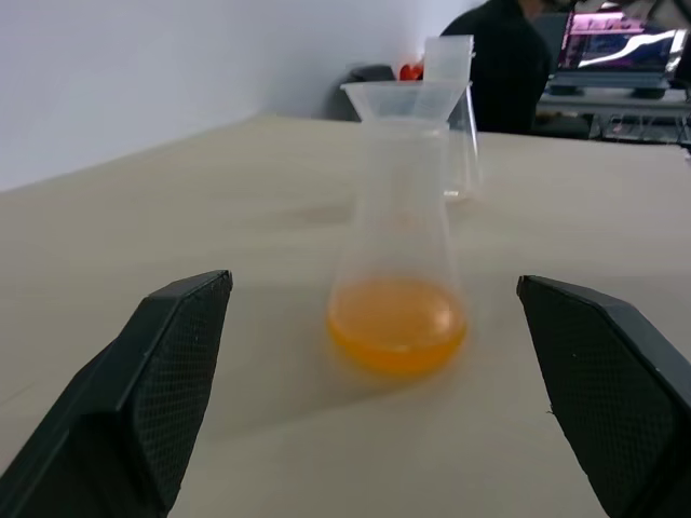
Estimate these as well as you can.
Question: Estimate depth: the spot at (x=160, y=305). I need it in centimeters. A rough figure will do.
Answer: ~7 centimeters

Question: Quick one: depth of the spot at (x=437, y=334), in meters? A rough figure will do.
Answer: ~0.24 meters

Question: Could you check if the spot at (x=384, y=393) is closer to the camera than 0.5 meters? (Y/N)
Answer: Y

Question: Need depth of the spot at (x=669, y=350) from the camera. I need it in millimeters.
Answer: ~64 millimeters

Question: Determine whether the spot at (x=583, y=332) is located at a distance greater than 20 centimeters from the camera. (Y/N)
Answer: N

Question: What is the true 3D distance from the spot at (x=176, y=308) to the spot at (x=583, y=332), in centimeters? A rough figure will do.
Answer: ~7 centimeters

